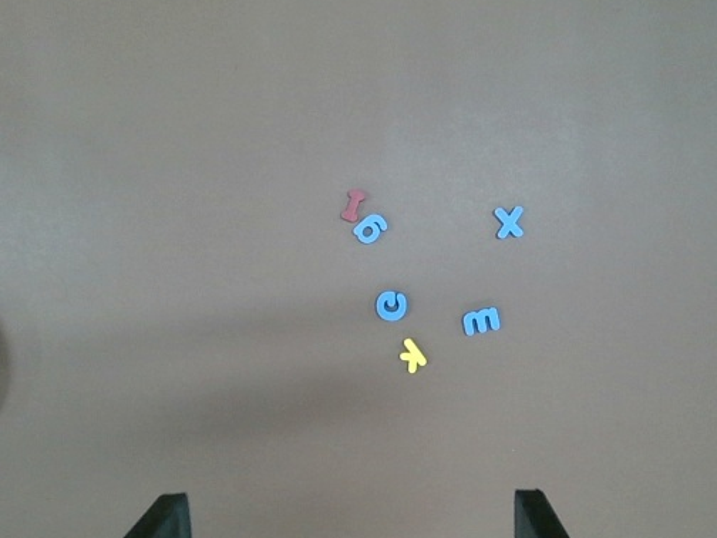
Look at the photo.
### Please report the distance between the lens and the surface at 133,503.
24.8 inches

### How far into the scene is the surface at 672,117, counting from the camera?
21.7 inches

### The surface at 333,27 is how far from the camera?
22.5 inches

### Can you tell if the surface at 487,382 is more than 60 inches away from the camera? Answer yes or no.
no

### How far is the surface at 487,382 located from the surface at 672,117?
13.1 inches

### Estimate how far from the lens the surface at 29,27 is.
23.5 inches

